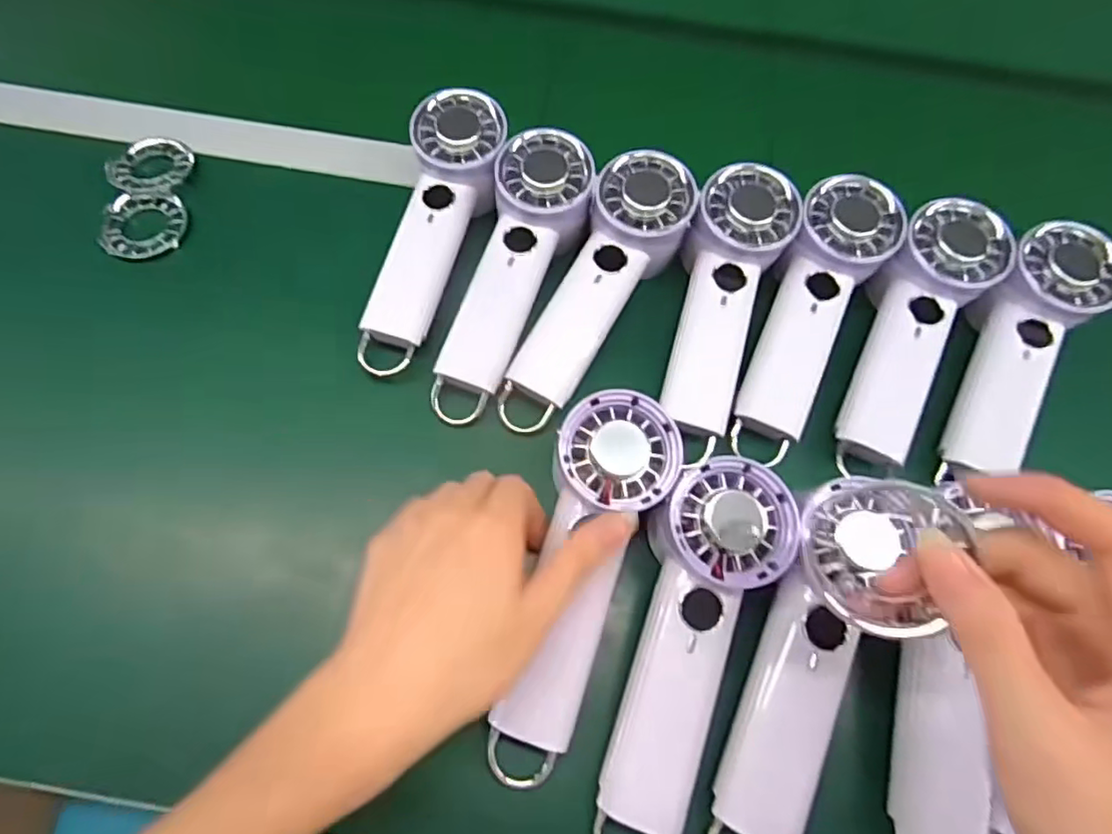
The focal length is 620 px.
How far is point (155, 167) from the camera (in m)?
0.448
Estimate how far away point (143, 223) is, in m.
0.425
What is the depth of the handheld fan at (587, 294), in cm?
39.7
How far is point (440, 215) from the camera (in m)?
0.388
